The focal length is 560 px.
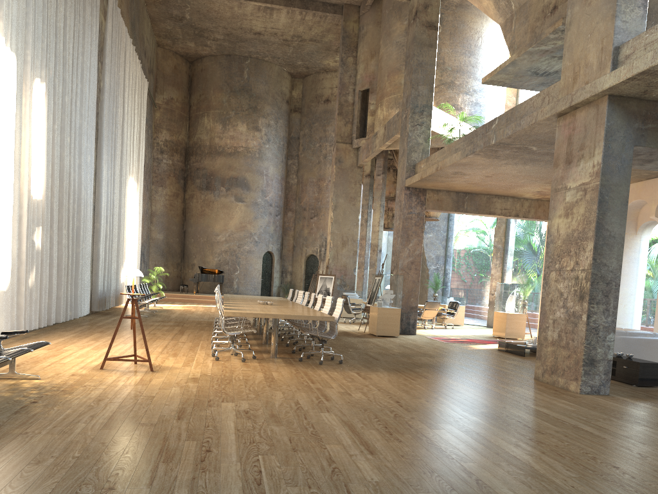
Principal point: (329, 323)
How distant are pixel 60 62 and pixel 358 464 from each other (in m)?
10.7

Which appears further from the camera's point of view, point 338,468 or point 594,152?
point 594,152

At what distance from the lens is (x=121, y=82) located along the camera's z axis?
1707cm

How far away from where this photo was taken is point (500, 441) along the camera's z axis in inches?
190

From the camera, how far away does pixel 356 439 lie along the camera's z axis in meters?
4.61

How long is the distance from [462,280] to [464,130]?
20934mm

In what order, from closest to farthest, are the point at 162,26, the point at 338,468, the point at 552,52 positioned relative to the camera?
the point at 338,468, the point at 552,52, the point at 162,26

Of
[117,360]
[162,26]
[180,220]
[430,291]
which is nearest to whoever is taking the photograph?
[117,360]

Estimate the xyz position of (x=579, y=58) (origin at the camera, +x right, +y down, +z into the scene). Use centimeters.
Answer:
(346, -365, 778)

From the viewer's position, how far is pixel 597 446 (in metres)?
4.88

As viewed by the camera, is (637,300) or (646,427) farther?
(637,300)

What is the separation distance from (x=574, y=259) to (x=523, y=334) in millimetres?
8270

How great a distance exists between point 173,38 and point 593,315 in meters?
23.9

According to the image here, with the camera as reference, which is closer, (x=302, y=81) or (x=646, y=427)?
(x=646, y=427)

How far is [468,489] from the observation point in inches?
142

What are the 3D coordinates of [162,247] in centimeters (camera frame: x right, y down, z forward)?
(-797, -362, 2709)

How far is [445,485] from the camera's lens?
3.65m

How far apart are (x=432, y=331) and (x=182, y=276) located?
16.0m

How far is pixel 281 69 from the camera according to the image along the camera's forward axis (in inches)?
1086

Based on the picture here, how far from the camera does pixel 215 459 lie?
3.89 meters

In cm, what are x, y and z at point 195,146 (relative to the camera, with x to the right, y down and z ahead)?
(-651, -856, 2742)

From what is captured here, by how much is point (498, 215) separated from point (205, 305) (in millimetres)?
12447

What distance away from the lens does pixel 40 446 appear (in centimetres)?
394
